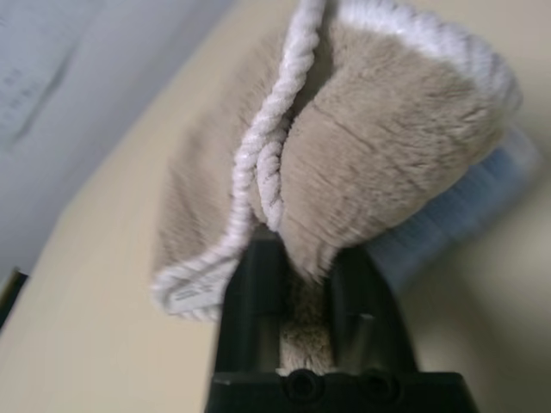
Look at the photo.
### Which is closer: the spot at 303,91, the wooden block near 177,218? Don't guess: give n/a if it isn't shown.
n/a

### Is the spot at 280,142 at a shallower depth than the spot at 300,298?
No

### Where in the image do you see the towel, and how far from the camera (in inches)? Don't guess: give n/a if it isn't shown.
387,129, 4 inches

